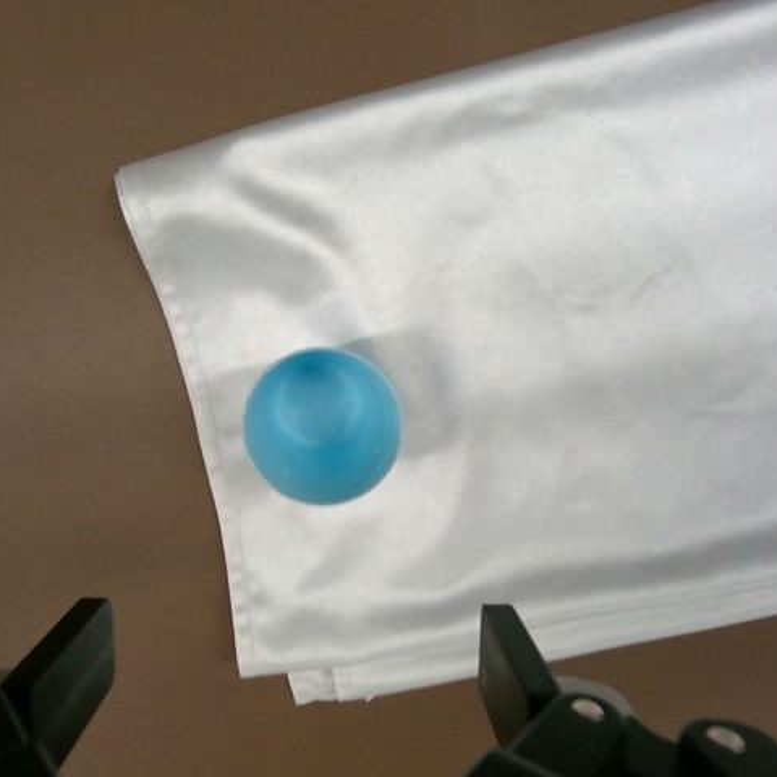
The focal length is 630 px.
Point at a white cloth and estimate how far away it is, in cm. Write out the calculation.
Location: (581, 243)
Opposite edges: (478, 68), (597, 648)
Span in the image = sqrt((597 - 478)^2 + (648 - 68)^2) = 592 px
Real span: about 35.2 cm
Distance = focal length * real span / span in the image = 630 * 35.2 / 592 = 37.5 cm
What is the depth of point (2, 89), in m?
0.361
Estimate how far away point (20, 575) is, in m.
0.405
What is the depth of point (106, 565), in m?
0.401
